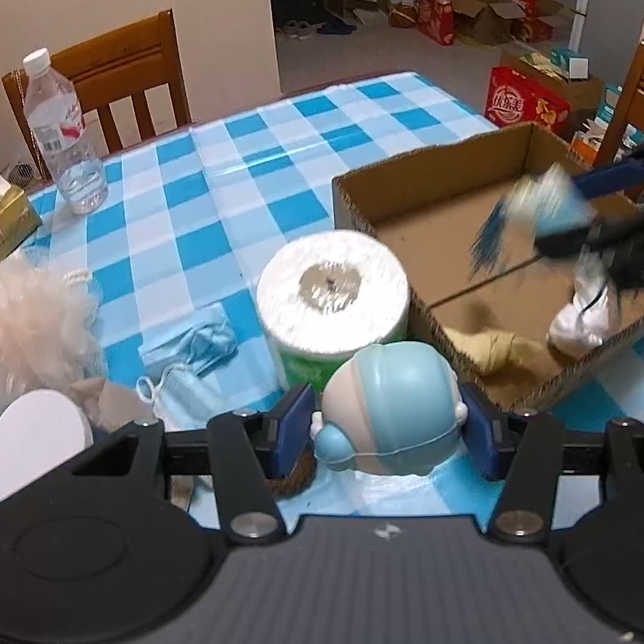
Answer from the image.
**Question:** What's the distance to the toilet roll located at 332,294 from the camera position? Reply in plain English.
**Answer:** 274 mm or so.

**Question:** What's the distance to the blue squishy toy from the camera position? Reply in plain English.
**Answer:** 121 mm or so.

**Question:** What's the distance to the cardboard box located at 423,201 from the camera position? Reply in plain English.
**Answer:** 456 mm or so.

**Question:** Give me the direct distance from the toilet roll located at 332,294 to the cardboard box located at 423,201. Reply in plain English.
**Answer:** My estimate is 215 mm.

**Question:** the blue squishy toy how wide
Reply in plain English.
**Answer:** That'd be about 42 mm.

